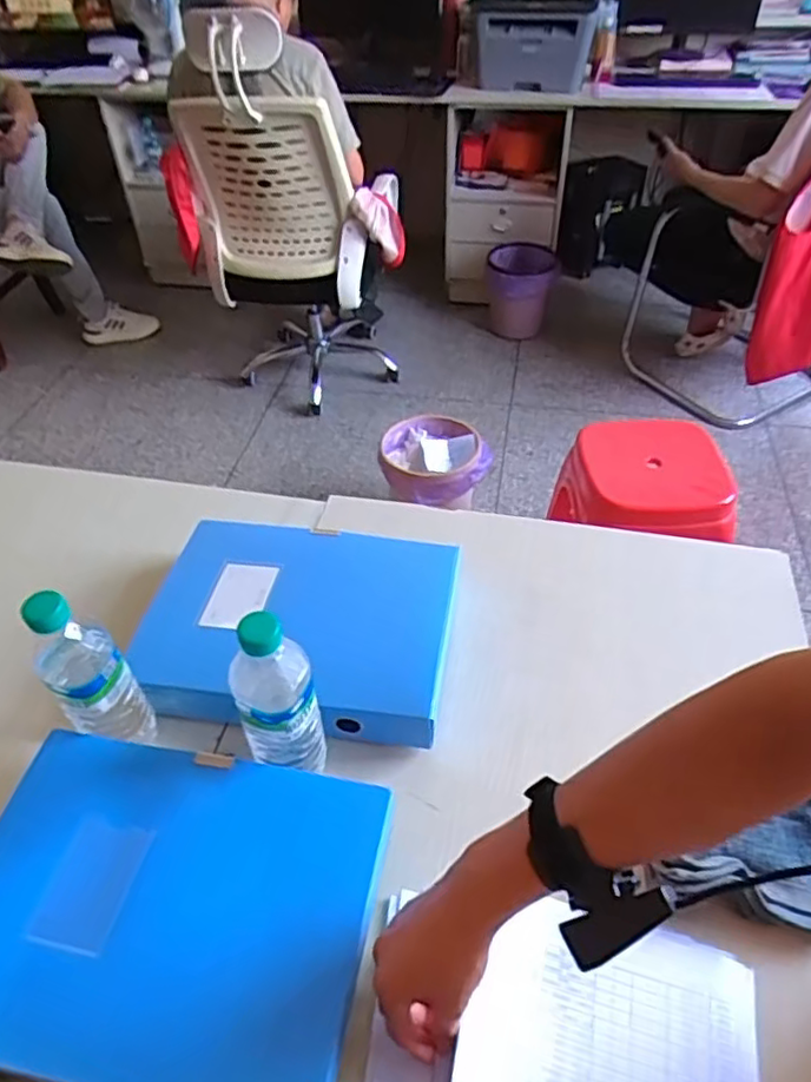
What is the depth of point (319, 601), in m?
0.745
